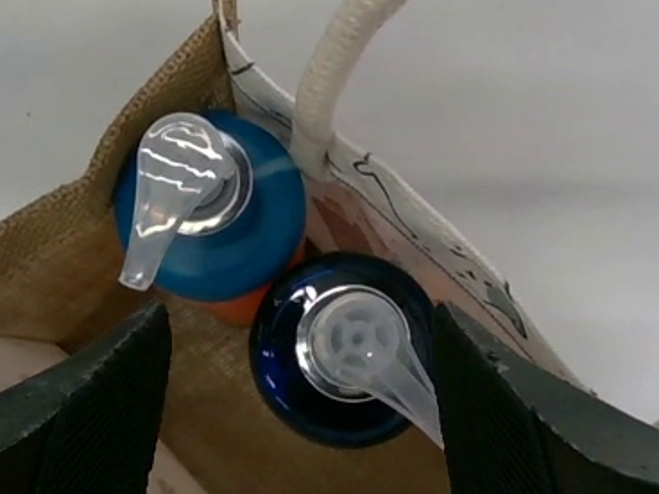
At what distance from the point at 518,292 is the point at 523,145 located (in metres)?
0.074

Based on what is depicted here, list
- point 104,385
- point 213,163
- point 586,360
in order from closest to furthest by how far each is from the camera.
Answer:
point 104,385, point 213,163, point 586,360

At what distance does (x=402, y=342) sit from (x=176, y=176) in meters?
0.062

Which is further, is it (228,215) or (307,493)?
(307,493)

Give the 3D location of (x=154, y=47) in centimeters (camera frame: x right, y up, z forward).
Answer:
(-8.9, 10.2, 35.2)

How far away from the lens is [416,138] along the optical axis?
34.9cm

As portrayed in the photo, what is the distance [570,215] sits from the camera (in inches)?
13.59

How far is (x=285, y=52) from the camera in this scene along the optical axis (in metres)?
0.354

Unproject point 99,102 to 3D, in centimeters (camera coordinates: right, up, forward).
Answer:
(-11.5, 7.2, 34.6)

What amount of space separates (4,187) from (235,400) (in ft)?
0.502

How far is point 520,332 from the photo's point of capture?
0.618 ft

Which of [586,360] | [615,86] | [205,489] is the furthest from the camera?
[615,86]

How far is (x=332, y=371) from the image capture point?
0.509 ft

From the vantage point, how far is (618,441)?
83 millimetres

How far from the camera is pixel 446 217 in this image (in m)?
0.343

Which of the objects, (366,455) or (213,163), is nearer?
(213,163)

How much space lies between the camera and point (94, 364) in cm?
10.9

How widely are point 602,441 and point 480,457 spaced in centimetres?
2.8

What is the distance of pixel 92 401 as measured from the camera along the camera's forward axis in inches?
3.75

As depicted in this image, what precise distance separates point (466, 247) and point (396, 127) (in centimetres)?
18.0

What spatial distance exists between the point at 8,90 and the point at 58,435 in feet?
1.012

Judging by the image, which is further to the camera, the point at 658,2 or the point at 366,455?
the point at 658,2

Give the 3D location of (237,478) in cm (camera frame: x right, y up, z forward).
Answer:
(-4.1, -10.2, 31.2)
